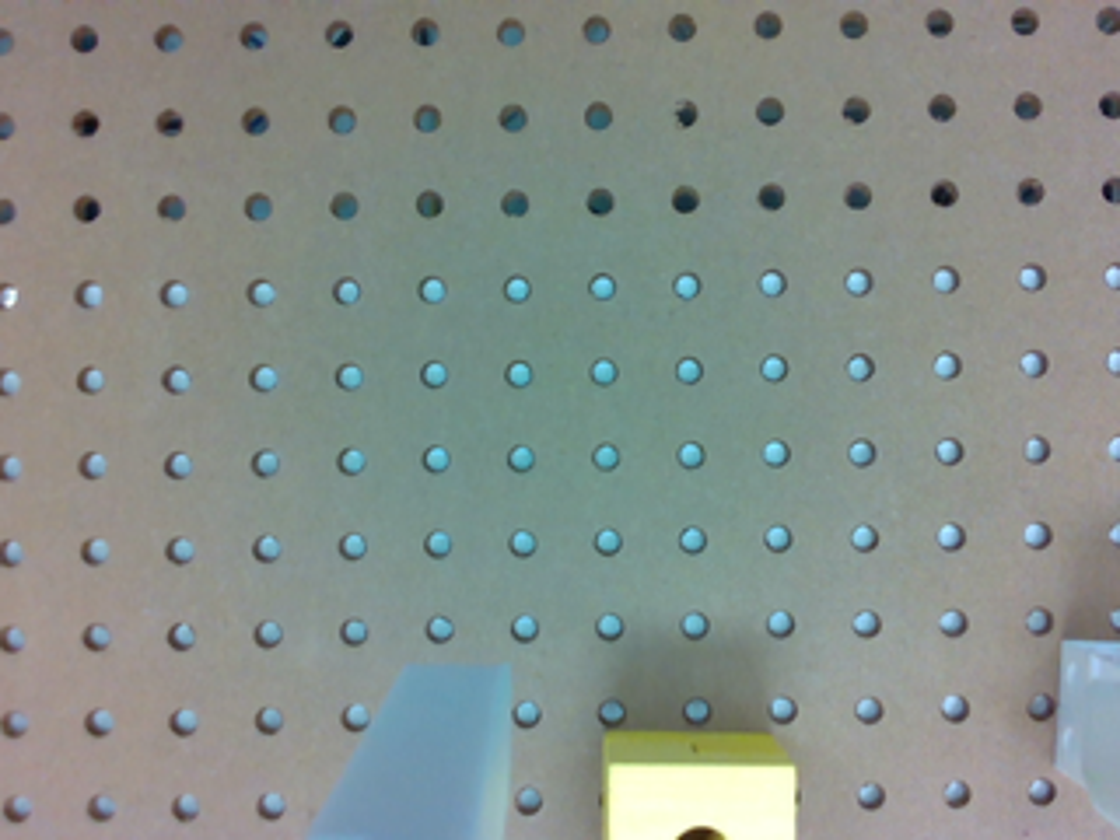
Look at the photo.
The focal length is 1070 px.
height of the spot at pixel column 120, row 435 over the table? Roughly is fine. roughly 0 inches
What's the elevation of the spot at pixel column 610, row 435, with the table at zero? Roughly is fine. roughly 0 inches
